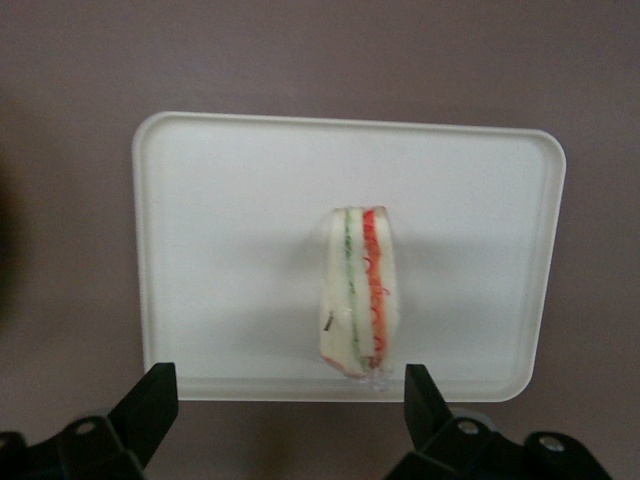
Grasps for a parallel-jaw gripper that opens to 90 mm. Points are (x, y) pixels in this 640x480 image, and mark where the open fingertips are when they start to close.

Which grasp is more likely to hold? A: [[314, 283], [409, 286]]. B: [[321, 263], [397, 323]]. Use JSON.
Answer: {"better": "A", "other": "slips"}

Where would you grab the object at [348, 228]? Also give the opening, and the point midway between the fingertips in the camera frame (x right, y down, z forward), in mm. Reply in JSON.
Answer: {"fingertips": [[316, 290], [405, 294]], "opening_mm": 81, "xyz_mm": [34, 42, 346]}

